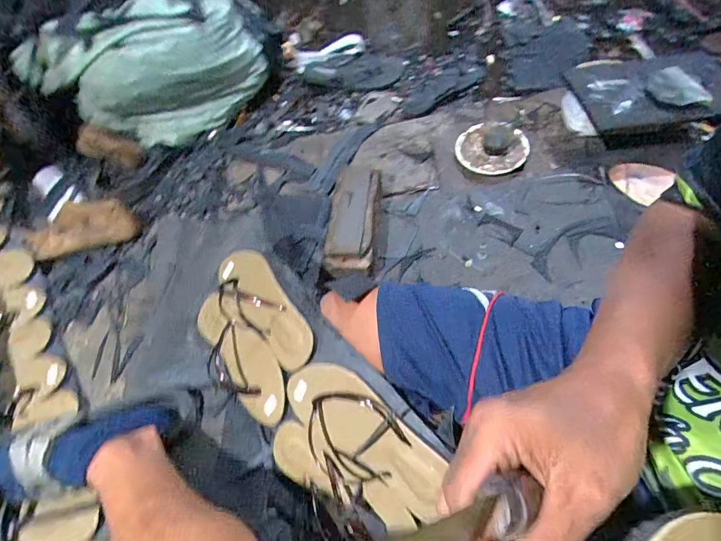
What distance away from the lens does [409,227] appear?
74.6cm

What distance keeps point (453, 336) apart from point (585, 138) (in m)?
0.562

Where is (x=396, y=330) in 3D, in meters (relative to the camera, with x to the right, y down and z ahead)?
(0.045, 0.076, 0.519)

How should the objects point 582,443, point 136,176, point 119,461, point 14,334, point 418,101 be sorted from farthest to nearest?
point 418,101
point 136,176
point 14,334
point 119,461
point 582,443

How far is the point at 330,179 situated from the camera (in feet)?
2.782

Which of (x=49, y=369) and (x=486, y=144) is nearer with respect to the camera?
(x=49, y=369)

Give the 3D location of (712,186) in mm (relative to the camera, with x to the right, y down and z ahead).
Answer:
(259, -62, 300)

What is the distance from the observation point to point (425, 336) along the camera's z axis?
516 millimetres

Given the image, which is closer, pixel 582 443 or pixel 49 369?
pixel 582 443

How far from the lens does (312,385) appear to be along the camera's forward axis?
537 millimetres

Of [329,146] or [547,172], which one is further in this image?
[329,146]

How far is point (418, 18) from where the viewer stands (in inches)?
46.63

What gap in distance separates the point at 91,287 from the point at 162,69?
1.474 feet

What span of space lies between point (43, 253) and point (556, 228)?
3.110 ft

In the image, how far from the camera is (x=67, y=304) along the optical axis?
0.746 m

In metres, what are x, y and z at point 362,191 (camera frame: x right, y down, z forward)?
(0.004, -0.147, 0.754)

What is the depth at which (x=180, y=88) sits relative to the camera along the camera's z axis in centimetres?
86.6

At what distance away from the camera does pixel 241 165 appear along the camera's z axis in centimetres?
86.6

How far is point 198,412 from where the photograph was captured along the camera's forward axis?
62.4cm

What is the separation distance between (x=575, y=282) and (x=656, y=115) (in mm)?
361

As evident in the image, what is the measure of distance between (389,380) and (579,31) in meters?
1.204

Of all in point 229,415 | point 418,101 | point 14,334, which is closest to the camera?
point 229,415

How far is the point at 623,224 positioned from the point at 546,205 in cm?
12.4
